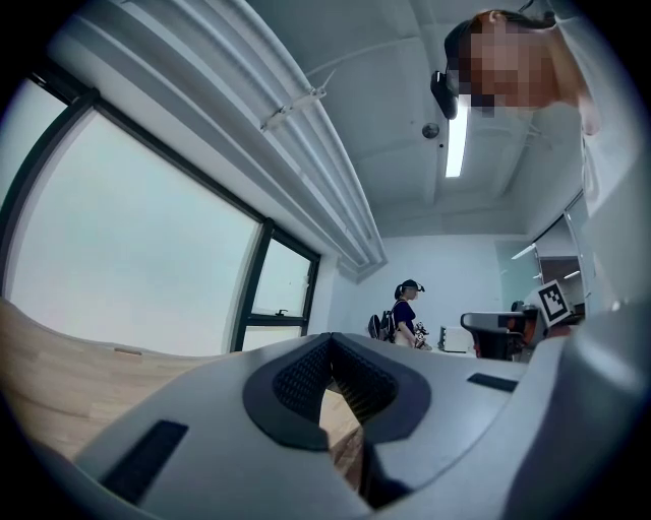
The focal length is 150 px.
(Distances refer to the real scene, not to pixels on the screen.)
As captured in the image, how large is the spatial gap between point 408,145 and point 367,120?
0.687m

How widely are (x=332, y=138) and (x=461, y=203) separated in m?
2.959

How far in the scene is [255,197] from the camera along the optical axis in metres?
1.057

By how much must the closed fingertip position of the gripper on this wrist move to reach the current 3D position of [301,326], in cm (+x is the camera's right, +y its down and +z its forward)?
(-32.8, 78.5, 166.7)

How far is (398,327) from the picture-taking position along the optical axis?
1555mm

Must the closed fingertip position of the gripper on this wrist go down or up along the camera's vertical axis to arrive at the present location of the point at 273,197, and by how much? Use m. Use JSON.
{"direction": "up", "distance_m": 0.497}

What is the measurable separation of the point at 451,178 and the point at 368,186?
1.522 meters

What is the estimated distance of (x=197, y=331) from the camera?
0.824 m

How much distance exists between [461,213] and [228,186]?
3.432m

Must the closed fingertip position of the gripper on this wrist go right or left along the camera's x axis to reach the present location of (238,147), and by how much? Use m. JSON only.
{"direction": "left", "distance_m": 0.572}

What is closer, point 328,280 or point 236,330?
point 236,330

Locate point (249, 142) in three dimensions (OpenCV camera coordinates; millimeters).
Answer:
(-521, -774, 821)

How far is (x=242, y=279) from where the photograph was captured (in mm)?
1177

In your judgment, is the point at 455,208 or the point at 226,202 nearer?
the point at 226,202

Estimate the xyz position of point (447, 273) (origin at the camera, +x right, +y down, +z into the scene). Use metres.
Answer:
(1.876, 0.246, 2.071)

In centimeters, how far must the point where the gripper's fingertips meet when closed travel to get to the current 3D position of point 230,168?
108.4

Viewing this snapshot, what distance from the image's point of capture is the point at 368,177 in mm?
2448

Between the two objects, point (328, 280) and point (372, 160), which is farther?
point (372, 160)

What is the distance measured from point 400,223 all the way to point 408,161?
1.141 meters

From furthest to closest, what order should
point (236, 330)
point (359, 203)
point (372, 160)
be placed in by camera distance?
point (372, 160), point (359, 203), point (236, 330)

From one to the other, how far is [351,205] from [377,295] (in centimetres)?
163.4

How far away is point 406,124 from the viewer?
147.8cm

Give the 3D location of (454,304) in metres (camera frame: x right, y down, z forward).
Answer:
(1.878, 0.687, 1.868)

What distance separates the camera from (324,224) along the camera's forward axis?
1.712 m

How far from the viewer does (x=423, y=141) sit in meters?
1.607

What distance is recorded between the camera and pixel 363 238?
75.25 inches

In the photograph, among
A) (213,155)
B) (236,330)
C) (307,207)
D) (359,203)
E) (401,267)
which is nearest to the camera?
(213,155)
